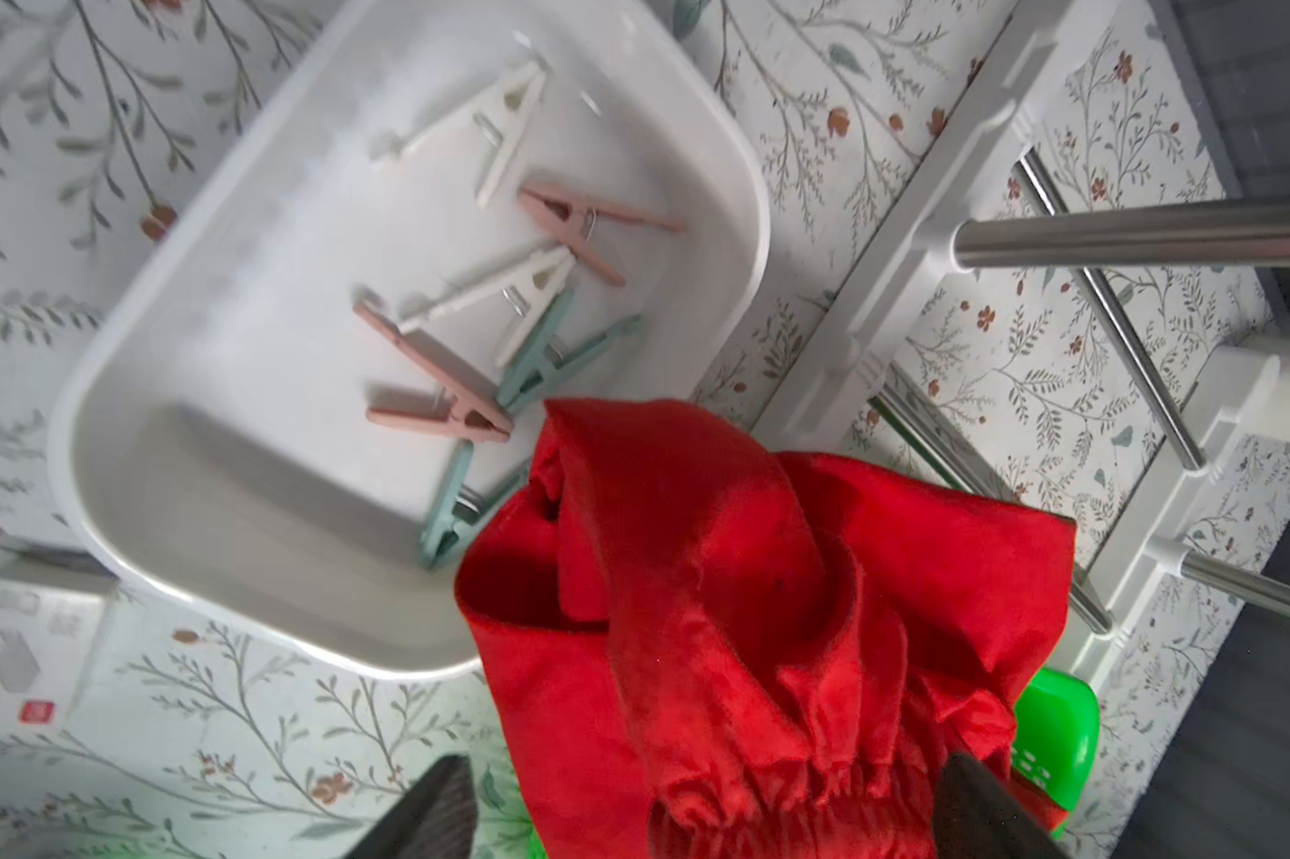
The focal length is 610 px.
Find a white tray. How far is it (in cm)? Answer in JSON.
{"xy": [231, 487], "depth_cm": 24.1}
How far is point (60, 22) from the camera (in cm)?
19.7
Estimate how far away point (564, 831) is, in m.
0.200
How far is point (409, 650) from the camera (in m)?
0.238
